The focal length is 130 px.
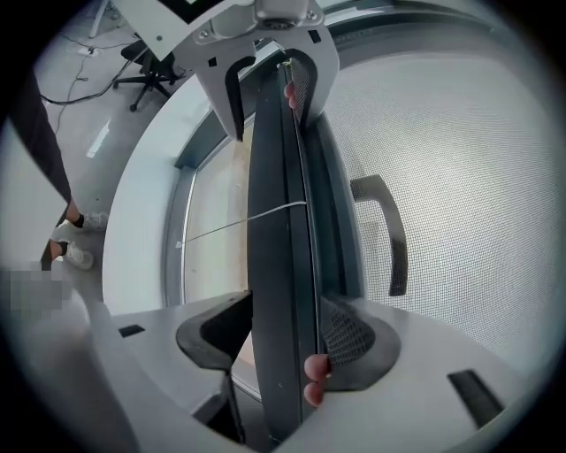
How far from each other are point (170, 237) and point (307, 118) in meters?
0.66

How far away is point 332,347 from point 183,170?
2.529ft

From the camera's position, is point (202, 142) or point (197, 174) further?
point (197, 174)

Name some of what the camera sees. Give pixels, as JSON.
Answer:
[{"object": "bar", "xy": [279, 203]}]

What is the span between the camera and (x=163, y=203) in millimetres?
485

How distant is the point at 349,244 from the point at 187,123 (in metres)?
0.91

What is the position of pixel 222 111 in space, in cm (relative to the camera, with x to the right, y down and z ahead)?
(-5.7, -10.4, 9.3)

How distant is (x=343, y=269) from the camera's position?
0.11m

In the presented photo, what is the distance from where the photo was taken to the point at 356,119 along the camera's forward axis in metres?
0.18

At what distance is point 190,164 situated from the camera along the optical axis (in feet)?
1.70

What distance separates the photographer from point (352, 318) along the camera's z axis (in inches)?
2.52

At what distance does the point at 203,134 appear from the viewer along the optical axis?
404mm

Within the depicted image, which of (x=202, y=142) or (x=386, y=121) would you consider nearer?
(x=386, y=121)

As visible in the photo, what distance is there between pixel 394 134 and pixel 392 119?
0.04 metres

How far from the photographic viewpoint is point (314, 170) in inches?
5.05

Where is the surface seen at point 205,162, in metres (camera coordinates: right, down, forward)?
(-0.362, -0.291, 0.525)

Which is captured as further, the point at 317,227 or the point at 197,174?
the point at 197,174

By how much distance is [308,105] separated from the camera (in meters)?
0.10
